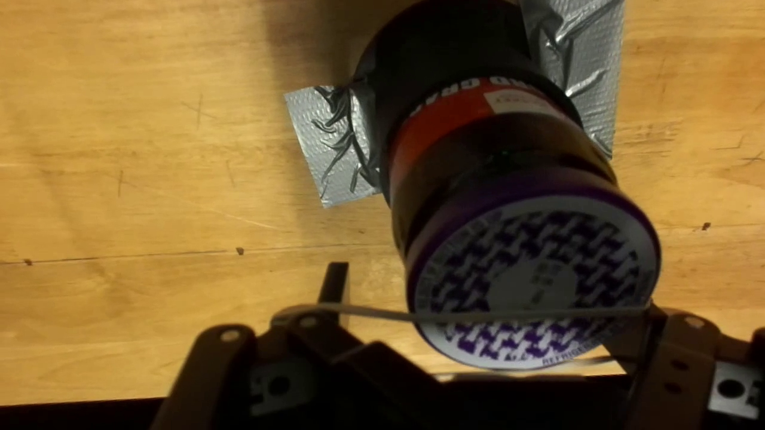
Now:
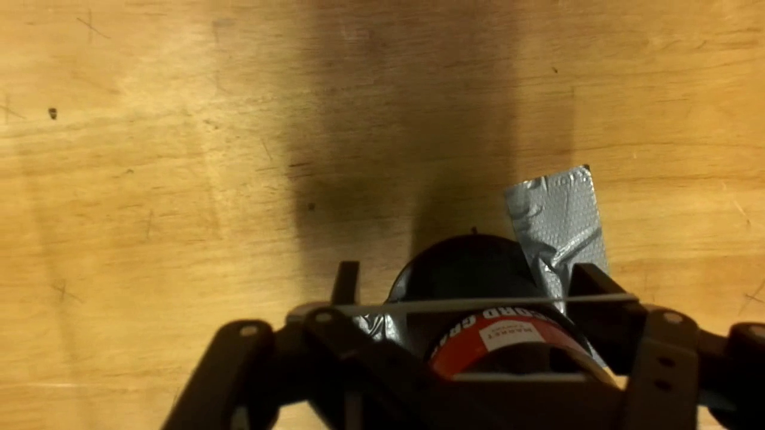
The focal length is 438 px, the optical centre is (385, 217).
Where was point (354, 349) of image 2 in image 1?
on the gripper
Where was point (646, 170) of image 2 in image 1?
out of view
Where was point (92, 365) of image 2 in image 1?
[16, 143]
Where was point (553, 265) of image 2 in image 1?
[557, 40]
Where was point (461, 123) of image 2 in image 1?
out of view
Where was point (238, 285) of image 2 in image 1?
[169, 50]
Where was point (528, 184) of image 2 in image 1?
out of view
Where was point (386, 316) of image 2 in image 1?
[351, 97]
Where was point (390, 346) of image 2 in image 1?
on the gripper
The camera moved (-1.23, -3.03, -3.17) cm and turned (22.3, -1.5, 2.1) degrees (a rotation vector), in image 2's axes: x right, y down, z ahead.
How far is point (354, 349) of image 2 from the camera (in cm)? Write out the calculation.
Same point in image 1: it moves with the camera, so can't triangulate
Estimated depth ≈ 9.7 cm
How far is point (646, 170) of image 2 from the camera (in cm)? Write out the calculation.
Same point in image 1: out of view, so can't triangulate
Estimated depth ≈ 24.6 cm
